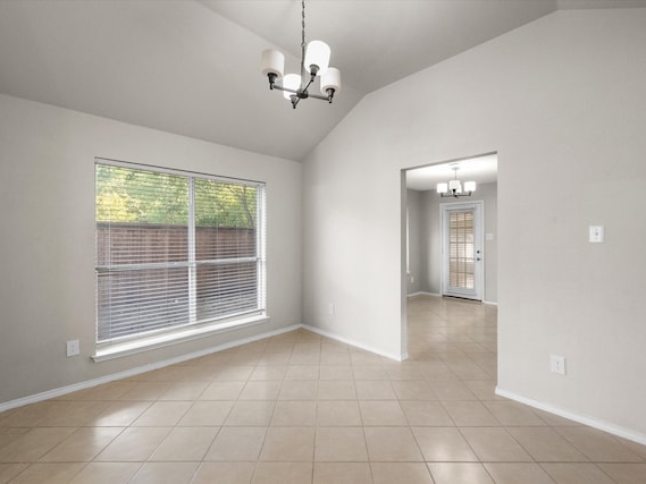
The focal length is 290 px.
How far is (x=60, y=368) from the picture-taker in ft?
8.23

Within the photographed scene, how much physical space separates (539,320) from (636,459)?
89cm

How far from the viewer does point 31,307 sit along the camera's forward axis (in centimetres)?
238

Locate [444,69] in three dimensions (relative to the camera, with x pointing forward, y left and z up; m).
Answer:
(2.76, -1.15, 1.63)

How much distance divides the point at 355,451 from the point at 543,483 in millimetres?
1009

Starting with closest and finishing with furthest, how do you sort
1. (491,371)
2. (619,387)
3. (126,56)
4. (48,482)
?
1. (48,482)
2. (619,387)
3. (126,56)
4. (491,371)

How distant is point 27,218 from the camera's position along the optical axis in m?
2.37

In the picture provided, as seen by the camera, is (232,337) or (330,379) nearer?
(330,379)

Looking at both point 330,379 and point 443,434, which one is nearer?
point 443,434

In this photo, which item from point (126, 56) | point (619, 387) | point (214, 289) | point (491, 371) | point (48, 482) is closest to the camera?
point (48, 482)

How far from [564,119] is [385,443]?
8.53ft

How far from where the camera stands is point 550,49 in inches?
85.2

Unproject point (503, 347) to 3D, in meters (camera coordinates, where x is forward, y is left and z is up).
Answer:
(2.42, -1.51, -0.88)

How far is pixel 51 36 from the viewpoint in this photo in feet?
6.82

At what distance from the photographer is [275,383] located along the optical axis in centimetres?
270

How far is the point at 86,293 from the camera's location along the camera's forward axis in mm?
2628

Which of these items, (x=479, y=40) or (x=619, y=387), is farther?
(x=479, y=40)

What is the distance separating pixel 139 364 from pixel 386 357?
253cm

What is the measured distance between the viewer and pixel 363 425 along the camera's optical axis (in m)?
2.07

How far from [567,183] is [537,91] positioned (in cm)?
75

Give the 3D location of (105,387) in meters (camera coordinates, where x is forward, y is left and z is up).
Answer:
(2.65, 1.93, -1.29)

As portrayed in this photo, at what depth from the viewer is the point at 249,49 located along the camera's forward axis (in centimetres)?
257

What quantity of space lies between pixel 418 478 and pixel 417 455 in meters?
0.19
